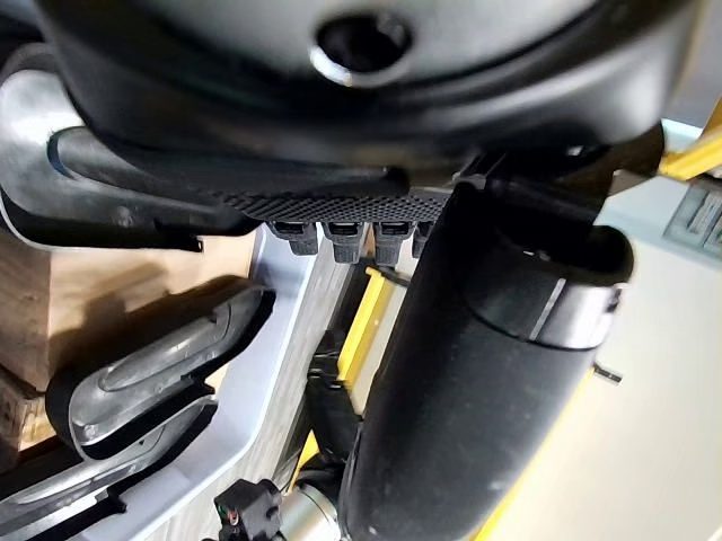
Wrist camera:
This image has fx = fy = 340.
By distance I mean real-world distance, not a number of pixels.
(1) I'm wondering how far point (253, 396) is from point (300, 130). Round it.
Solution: Approx. 61 cm
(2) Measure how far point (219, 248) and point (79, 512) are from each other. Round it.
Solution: Approx. 34 cm
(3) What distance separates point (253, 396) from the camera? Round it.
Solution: Approx. 59 cm
